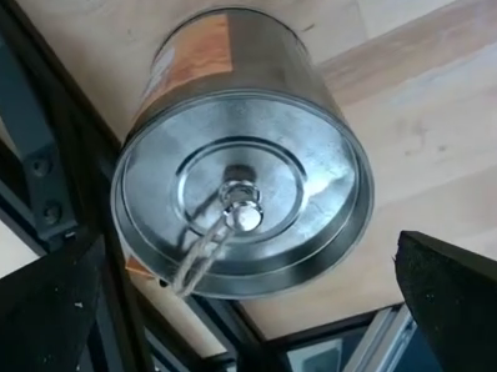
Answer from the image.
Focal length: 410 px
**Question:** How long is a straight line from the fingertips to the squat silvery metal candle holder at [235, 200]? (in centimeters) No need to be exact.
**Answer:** About 2 cm.

